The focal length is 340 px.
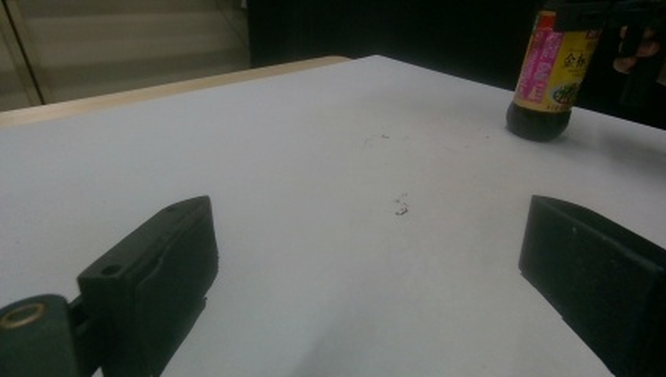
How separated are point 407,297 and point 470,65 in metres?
0.83

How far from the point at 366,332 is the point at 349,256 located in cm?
5.2

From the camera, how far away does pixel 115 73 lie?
1383mm

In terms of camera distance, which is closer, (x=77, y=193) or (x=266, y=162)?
(x=77, y=193)

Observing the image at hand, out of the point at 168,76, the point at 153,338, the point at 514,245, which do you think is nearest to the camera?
the point at 153,338

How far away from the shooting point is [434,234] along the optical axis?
236 mm

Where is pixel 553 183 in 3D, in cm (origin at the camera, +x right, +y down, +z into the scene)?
(20.5, -0.5, 31.5)

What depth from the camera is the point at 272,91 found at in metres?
0.45

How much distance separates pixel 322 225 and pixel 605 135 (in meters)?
0.42

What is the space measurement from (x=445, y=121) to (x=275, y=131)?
21.0cm

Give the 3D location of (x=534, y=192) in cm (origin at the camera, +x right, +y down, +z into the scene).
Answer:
(17.7, 0.3, 29.7)

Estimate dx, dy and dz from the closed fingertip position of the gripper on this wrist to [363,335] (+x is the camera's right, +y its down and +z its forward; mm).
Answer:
(5, 65, 54)

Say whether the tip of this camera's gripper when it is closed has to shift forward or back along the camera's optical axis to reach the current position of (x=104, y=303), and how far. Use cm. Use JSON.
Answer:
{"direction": "back", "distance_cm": 5.5}

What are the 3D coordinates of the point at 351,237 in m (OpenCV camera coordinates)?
(0.012, 0.032, 0.225)

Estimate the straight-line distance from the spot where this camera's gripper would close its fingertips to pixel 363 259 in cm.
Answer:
10.3

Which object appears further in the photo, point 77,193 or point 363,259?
point 77,193

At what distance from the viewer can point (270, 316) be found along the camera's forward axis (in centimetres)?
17.1

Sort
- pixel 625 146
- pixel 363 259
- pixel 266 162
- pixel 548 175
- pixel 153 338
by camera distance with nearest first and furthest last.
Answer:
pixel 153 338 < pixel 363 259 < pixel 266 162 < pixel 548 175 < pixel 625 146

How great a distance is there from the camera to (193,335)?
0.521ft

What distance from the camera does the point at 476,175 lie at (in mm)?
314

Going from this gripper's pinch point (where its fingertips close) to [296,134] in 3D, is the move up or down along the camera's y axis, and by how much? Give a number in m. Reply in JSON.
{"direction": "up", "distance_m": 0.063}

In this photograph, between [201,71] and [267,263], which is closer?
[267,263]

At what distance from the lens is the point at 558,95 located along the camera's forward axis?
36.0 centimetres

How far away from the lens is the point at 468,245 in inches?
9.07

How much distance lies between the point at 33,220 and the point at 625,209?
0.44m

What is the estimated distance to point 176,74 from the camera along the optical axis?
160.1 cm

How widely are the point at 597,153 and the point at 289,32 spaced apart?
128.8 cm
